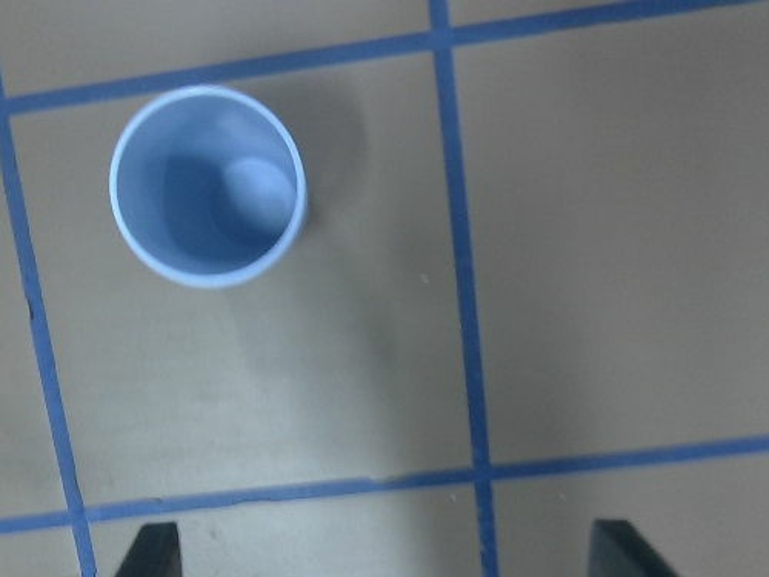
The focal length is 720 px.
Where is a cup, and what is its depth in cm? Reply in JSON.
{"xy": [206, 183], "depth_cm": 39.1}
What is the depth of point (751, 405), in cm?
39.5
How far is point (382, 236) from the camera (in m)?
0.392
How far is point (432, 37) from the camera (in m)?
0.373
